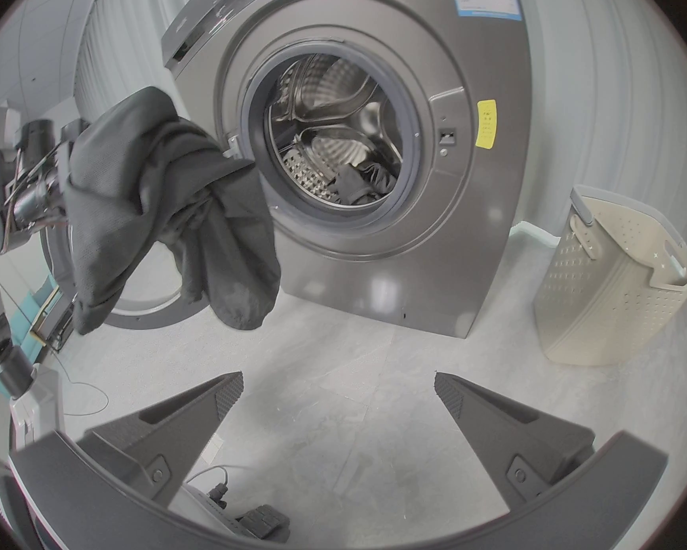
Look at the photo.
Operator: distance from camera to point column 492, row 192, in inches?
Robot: 8.6 in.
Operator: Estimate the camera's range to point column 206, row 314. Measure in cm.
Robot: 77.4 cm from the camera.
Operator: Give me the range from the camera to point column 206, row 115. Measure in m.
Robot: I'd estimate 0.297 m.
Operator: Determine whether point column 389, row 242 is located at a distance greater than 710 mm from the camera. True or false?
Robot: False
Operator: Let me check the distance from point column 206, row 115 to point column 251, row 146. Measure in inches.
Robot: Estimated: 5.3 in.
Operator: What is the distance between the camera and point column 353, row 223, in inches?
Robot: Estimated at 14.6 in.
